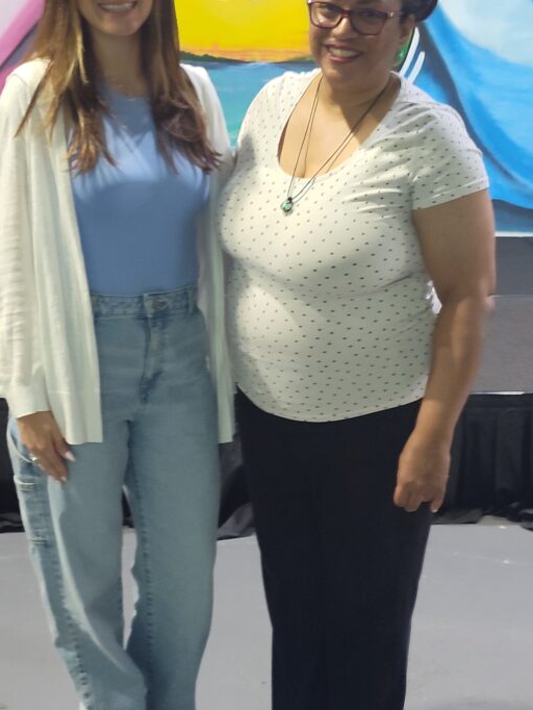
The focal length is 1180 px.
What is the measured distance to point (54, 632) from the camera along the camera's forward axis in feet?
5.44

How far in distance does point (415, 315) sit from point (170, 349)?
1.07 ft

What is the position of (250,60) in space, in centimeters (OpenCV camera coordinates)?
(-6, -108, 437)

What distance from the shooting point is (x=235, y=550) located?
2670mm

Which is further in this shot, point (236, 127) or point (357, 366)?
point (236, 127)

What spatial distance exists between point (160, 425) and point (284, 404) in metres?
0.18

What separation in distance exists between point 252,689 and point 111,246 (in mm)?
954

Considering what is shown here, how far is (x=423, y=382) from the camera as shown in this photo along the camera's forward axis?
153 centimetres

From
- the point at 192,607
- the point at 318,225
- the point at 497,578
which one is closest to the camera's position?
the point at 318,225

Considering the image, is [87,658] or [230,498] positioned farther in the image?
[230,498]

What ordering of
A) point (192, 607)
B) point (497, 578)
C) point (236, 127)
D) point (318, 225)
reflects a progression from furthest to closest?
point (236, 127) → point (497, 578) → point (192, 607) → point (318, 225)

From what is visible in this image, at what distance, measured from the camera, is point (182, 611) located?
5.59ft

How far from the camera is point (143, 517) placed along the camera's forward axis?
1.67 meters

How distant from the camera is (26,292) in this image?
4.87 feet

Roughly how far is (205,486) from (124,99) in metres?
0.54

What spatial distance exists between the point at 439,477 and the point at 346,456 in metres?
0.12

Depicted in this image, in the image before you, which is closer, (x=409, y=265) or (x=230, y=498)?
(x=409, y=265)

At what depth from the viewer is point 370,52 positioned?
1.41m

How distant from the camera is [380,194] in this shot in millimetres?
1401

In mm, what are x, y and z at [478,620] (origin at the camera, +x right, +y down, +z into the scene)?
(421, 528, 2333)

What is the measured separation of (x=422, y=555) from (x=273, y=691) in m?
0.31

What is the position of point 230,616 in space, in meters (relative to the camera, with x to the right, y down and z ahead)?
(-0.07, 0.52, 2.35)

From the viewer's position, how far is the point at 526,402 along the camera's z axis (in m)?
2.79
